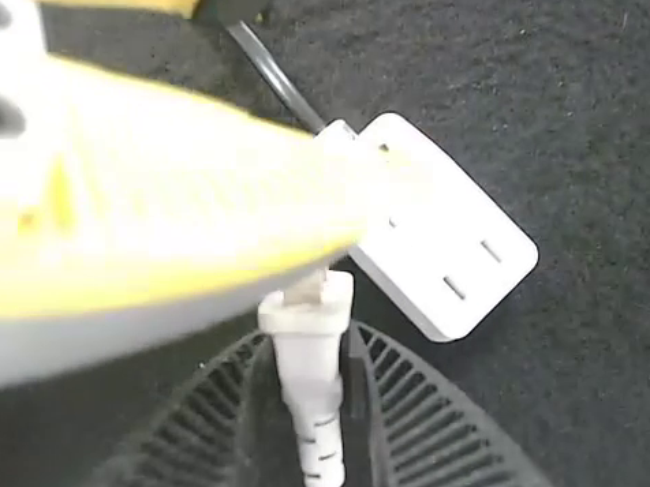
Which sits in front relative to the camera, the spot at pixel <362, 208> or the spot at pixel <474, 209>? spot at pixel <362, 208>
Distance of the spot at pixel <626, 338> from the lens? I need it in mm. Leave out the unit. 148
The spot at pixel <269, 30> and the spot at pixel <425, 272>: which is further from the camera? spot at pixel <269, 30>
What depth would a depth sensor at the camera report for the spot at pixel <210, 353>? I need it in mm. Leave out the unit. 146
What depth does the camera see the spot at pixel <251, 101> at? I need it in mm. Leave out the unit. 160
